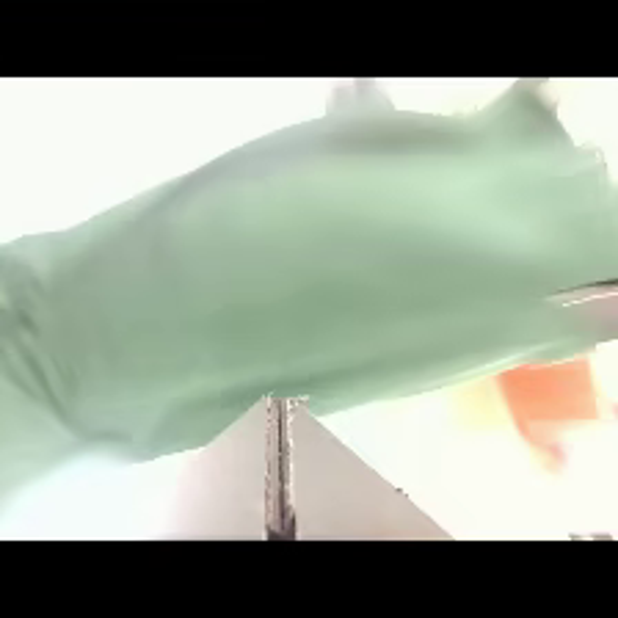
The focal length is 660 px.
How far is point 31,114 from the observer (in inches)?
16.10
